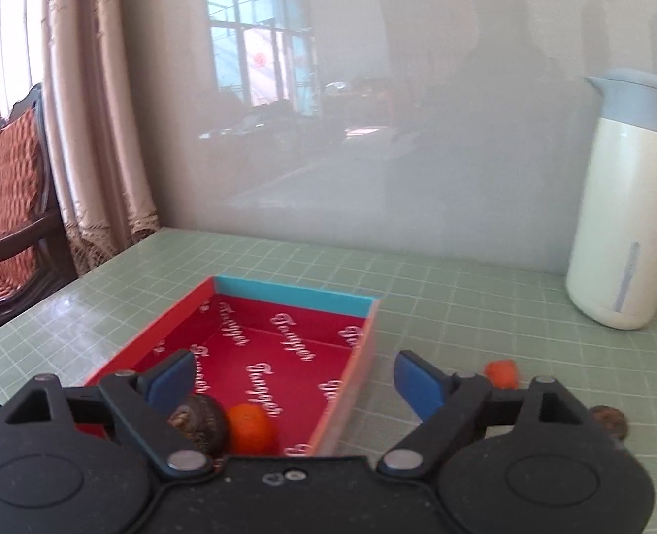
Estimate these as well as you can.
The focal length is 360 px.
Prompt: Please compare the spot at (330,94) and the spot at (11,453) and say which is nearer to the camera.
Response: spot at (11,453)

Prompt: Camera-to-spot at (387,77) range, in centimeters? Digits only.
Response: 43.4

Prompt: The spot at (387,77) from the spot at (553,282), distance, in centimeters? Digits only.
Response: 33.9

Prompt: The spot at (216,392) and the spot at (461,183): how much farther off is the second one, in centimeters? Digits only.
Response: 16.7

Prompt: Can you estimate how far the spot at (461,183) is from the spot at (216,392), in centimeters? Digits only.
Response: 38.3

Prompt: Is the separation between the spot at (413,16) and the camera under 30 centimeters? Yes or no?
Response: No.

